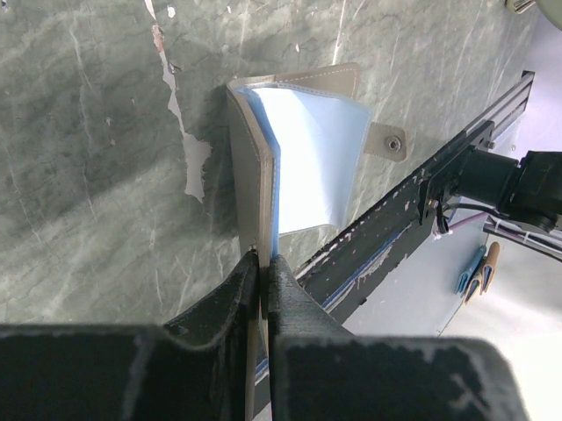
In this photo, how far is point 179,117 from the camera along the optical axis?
0.582ft

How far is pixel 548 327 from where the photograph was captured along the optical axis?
91.4 centimetres

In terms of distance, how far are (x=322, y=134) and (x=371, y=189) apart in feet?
0.572

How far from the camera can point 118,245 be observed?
0.178 metres

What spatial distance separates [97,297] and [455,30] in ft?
1.232

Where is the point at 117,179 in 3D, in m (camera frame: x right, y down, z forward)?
(-0.072, -0.014, 0.166)

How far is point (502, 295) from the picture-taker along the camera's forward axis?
0.982 meters

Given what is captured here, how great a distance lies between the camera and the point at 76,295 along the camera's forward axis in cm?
17.2

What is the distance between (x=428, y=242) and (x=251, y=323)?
487 millimetres

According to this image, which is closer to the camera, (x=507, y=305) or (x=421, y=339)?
(x=421, y=339)

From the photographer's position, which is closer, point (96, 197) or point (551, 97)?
point (96, 197)

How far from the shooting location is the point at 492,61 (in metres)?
0.463

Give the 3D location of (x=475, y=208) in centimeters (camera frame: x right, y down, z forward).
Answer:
(25.7, -0.3, 49.7)

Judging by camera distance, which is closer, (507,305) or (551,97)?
(551,97)

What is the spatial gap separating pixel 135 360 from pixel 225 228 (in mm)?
196

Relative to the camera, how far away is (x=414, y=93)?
0.341 m

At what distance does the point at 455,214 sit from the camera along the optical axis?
1.771ft
